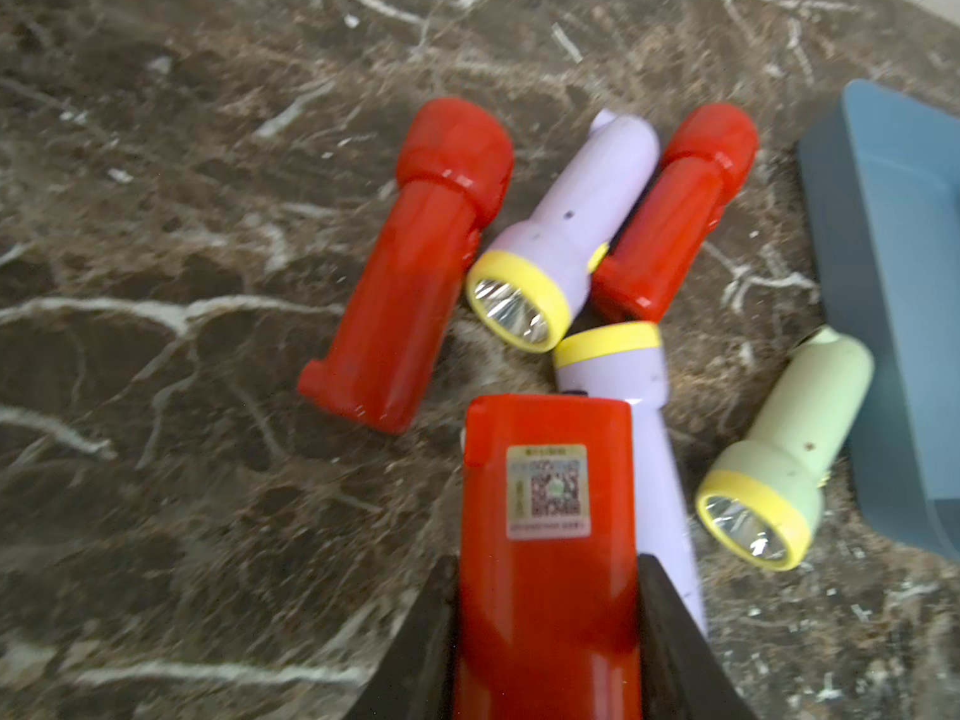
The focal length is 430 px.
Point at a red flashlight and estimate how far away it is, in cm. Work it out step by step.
Position in the image: (370, 378)
Edges: (347, 417), (483, 110)
Apparent size = √((483 − 347)² + (417 − 110)²) = 336 px
Actual size ≈ 12.0 cm
Depth = focal length × actual size ÷ apparent size = 430 × 12.0 ÷ 336 = 15.4 cm
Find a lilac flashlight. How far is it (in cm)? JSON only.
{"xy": [530, 279], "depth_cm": 15.7}
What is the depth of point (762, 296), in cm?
25.7
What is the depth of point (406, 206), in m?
0.161
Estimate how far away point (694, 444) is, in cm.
21.7
